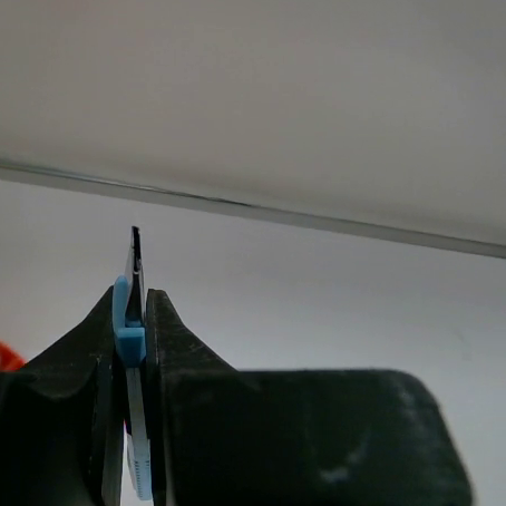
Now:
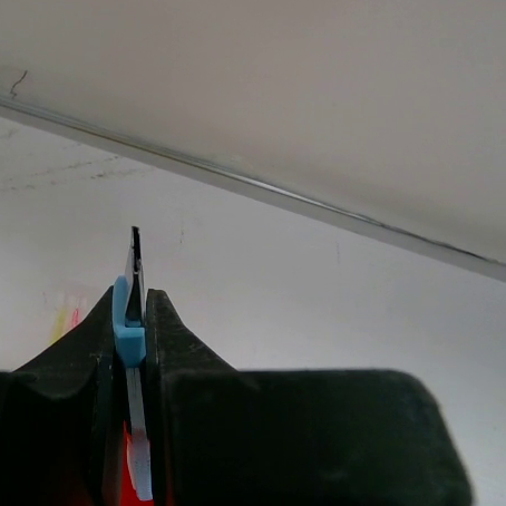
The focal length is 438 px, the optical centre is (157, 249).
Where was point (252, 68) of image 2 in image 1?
[10, 70]
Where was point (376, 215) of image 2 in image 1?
[159, 185]
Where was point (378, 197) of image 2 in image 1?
[155, 170]
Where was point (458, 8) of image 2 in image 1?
[149, 10]
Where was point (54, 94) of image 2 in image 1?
out of view
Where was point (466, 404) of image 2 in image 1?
[240, 322]
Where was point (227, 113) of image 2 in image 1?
[3, 113]
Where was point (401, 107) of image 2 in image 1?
[142, 91]
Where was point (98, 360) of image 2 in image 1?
on the gripper
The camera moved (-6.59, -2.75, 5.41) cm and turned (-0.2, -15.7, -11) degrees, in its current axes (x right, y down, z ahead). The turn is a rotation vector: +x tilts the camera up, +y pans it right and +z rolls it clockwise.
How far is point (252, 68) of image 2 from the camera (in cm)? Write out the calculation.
Same point in image 1: (10, 70)
Lens distortion: small
Corrected for the turn = (10, 70) rotated by (0.2, 15.7, 11) degrees = (169, 63)
Parallax in x = 169 - 252 = -83 px
Pixels from centre = 169 - 157 = 12 px
Depth = (focal length * move right - pixels from centre * move ahead) / parallax = (438 * (-6.59) - 12 * 5.41) / (-83) = (-2886.42 - 64.92) / (-83) = -2951.34 / (-83) = 35.6 cm
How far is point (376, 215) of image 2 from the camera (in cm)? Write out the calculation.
Same point in image 1: (159, 185)
Lens distortion: small
Corrected for the turn = (159, 185) rotated by (0.2, 15.7, 11) degrees = (295, 194)
Parallax in x = 295 - 376 = -81 px
Pixels from centre = 295 - 157 = 138 px
Depth = (focal length * move right - pixels from centre * move ahead) / parallax = (438 * (-6.59) - 138 * 5.41) / (-81) = (-2886.42 - 746.58) / (-81) = -3633 / (-81) = 44.9 cm
